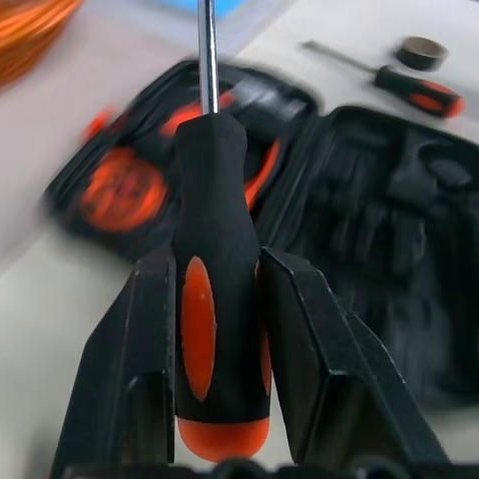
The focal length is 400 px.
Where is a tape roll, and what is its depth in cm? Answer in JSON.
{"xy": [422, 50], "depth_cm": 44.9}
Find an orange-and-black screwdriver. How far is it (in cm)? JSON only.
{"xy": [214, 298], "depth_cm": 8.6}
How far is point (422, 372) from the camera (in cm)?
21.3
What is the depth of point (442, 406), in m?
0.200
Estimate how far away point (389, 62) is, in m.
0.441
